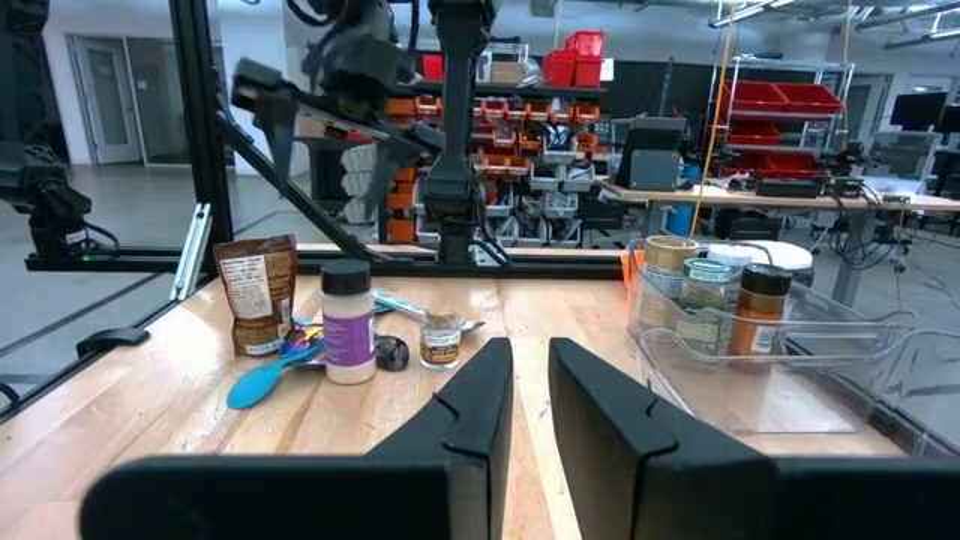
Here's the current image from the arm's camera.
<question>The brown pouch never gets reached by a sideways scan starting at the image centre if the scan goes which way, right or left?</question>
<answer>right</answer>
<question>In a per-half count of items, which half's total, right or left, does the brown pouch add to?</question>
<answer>left</answer>
